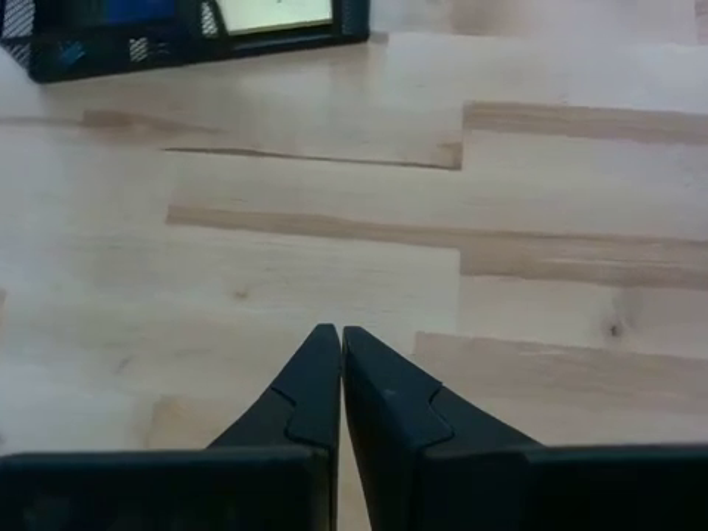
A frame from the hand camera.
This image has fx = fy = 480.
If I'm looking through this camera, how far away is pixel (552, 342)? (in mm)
244 mm

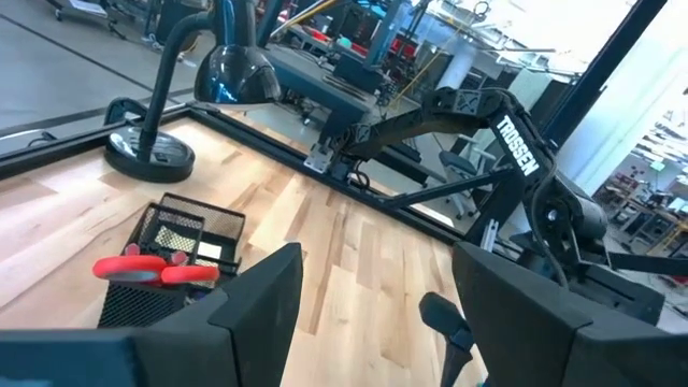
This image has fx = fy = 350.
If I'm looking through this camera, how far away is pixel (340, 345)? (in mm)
417 mm

